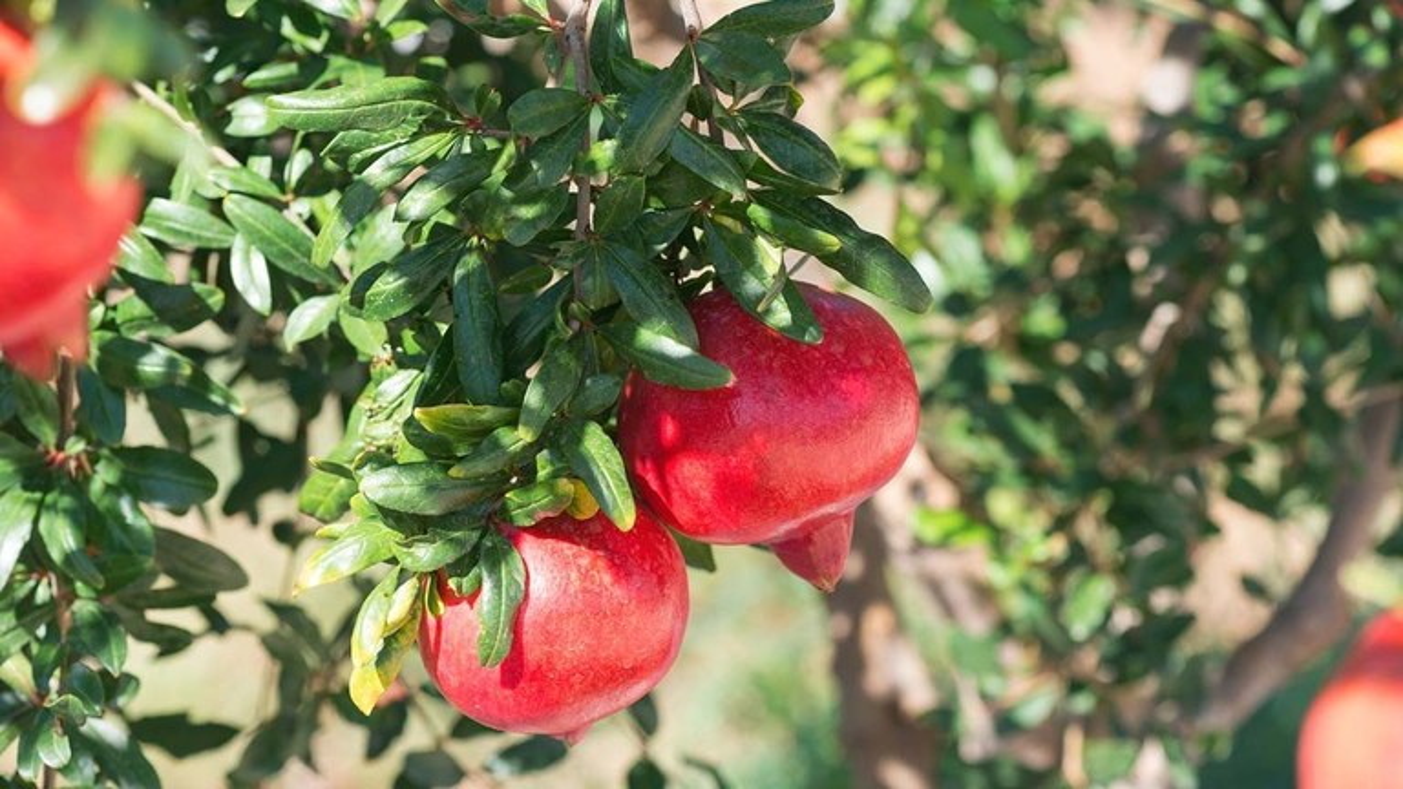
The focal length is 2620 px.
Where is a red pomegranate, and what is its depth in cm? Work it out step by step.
Pixel: (777, 431)
Opposite edges: (642, 497), (908, 369)
Size in the image = √((908 − 642)² + (497 − 369)²) = 295 px
True size ≈ 8.6 cm
Distance from the camera = focal length × true size ÷ size in the image = 2620 × 8.6 ÷ 295 = 76.4 cm
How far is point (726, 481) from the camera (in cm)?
75.2
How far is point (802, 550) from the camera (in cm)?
80.5
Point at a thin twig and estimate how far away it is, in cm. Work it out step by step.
Pixel: (181, 123)
Opposite edges: (132, 83), (238, 165)
Size in the image = √((238 − 132)² + (165 − 83)²) = 134 px
True size ≈ 4.5 cm
Distance from the camera = focal length × true size ÷ size in the image = 2620 × 4.5 ÷ 134 = 88.0 cm
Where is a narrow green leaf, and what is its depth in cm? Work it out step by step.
Pixel: (360, 106)
Opposite edges: (269, 112), (446, 99)
Size in the image = √((446 − 269)² + (112 − 99)²) = 177 px
True size ≈ 5.2 cm
Distance from the camera = focal length × true size ÷ size in the image = 2620 × 5.2 ÷ 177 = 77.0 cm
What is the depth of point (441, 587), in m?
0.776
